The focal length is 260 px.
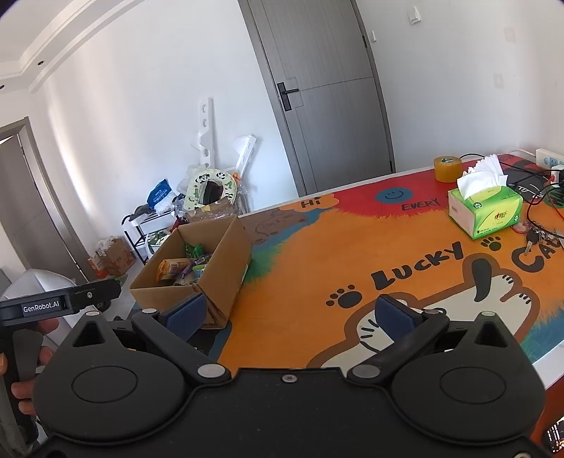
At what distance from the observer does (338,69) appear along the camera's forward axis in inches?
66.64

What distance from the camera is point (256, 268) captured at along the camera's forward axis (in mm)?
503

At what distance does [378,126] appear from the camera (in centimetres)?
191.0

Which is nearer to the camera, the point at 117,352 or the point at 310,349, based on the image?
the point at 117,352

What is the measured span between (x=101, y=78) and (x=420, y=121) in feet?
8.26

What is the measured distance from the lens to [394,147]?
1.92 m

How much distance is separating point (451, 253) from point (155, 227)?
7.604ft

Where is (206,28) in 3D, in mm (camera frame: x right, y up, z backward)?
(-640, 1544, -1475)

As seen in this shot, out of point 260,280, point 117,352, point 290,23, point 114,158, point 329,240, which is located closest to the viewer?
point 117,352

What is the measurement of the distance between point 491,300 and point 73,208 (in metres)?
3.11

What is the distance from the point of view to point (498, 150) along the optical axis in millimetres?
732

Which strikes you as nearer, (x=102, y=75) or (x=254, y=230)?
(x=254, y=230)

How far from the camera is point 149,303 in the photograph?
369 millimetres

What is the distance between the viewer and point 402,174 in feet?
2.29

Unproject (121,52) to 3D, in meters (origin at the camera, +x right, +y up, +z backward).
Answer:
(-1.415, 1.502, -1.462)

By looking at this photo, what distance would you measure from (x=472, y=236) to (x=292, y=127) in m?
1.76

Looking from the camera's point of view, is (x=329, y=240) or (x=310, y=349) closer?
(x=310, y=349)

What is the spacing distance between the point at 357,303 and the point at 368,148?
189.7cm

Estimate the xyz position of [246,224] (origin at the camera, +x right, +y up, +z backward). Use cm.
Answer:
(-11.5, 2.1, -69.2)

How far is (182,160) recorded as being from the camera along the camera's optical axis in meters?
1.98

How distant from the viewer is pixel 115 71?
60.59 inches

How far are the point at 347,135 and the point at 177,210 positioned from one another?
4.697ft

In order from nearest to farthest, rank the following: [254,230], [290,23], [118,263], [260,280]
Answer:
1. [260,280]
2. [254,230]
3. [290,23]
4. [118,263]
